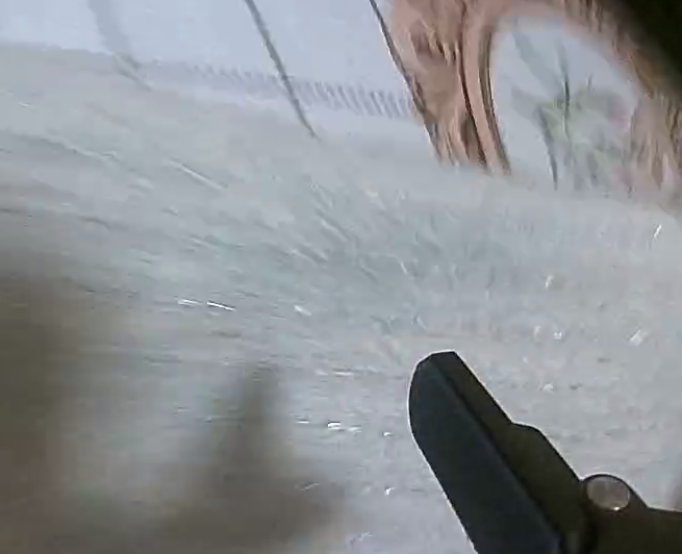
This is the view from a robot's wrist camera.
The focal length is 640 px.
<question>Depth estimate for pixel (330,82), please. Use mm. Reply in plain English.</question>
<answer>The distance between the lens and pixel (330,82) is 239mm.</answer>
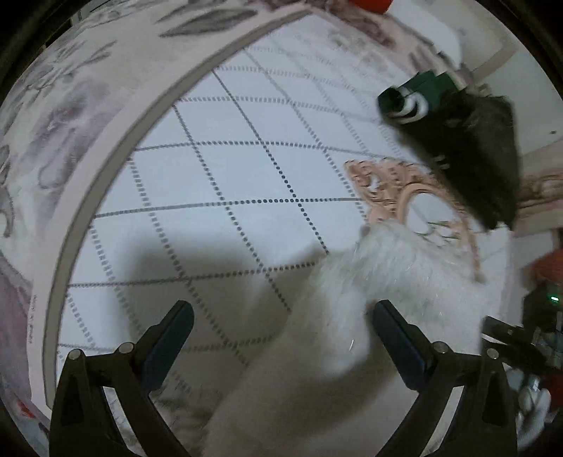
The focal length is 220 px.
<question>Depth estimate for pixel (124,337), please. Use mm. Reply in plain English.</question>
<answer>The distance between the lens and pixel (124,337) is 125mm.</answer>
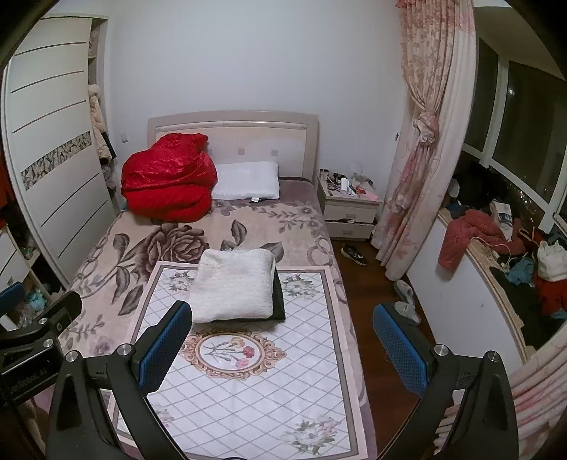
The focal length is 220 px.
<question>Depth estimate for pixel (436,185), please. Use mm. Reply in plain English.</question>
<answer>The distance between the lens and pixel (436,185) is 1547mm.</answer>
